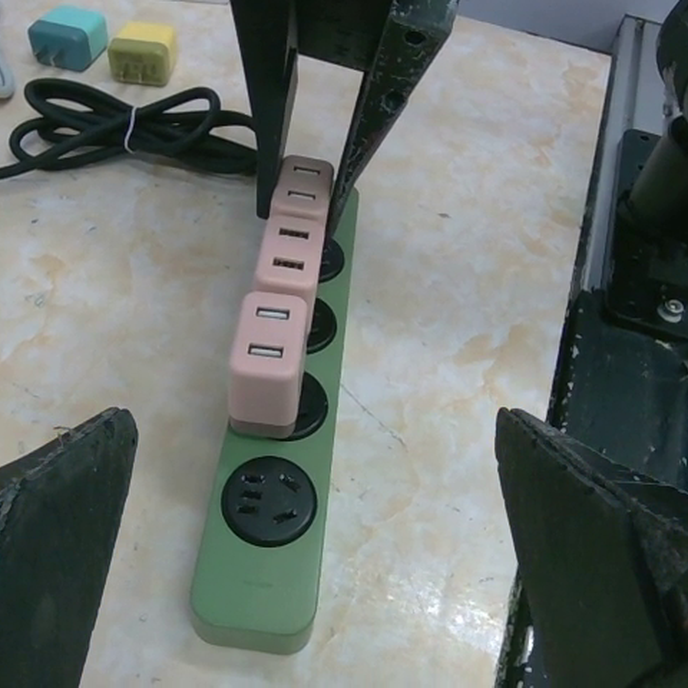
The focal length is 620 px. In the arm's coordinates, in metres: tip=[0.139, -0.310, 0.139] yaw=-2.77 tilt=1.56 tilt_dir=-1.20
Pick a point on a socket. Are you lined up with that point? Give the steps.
Socket: at (270, 500)
Going straight down, the gripper lands at: (297, 569)
Error right in the image ≈ -0.011 m
Error up in the image ≈ 0.025 m
Image right, in the arm's axes = (cos(yaw), sin(yaw)) = (cos(-2.77), sin(-2.77)) = (-0.932, -0.363)
Image up, in the arm's axes = (-sin(yaw), cos(yaw)) = (0.363, -0.932)
Move = error right × image right + error up × image up = -0.011 × (-0.932, -0.363) + 0.025 × (0.363, -0.932) = (0.019, -0.019) m
Target = tip + move = (0.139, -0.310) + (0.019, -0.019) = (0.158, -0.329) m
Length of the move = √(0.019² + (-0.019)²) = 0.027 m
Lined up (within 0.02 m)? 0.027 ≥ 0.02, so no
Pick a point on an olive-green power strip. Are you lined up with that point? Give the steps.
Olive-green power strip: at (254, 595)
Going straight down, the gripper lands at: (297, 569)
Error right in the image ≈ -0.014 m
Error up in the image ≈ -0.009 m
Image right, in the arm's axes = (cos(yaw), sin(yaw)) = (cos(-2.77), sin(-2.77)) = (-0.932, -0.363)
Image up, in the arm's axes = (-sin(yaw), cos(yaw)) = (0.363, -0.932)
Move = error right × image right + error up × image up = -0.014 × (-0.932, -0.363) + (-0.009) × (0.363, -0.932) = (0.010, 0.013) m
Target = tip + move = (0.139, -0.310) + (0.010, 0.013) = (0.149, -0.297) m
Length of the move = √(0.010² + 0.013²) = 0.016 m
Lined up (within 0.02 m)? 0.016 < 0.02, so yes
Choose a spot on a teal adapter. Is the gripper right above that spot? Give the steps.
Teal adapter: at (68, 35)
Going straight down, the gripper lands at: (297, 569)
Error right in the image ≈ -0.173 m
Error up in the image ≈ 0.374 m
Image right, in the arm's axes = (cos(yaw), sin(yaw)) = (cos(-2.77), sin(-2.77)) = (-0.932, -0.363)
Image up, in the arm's axes = (-sin(yaw), cos(yaw)) = (0.363, -0.932)
Move = error right × image right + error up × image up = -0.173 × (-0.932, -0.363) + 0.374 × (0.363, -0.932) = (0.297, -0.286) m
Target = tip + move = (0.139, -0.310) + (0.297, -0.286) = (0.436, -0.596) m
Length of the move = √(0.297² + (-0.286)²) = 0.412 m
Lined up (within 0.02 m)? 0.412 ≥ 0.02, so no
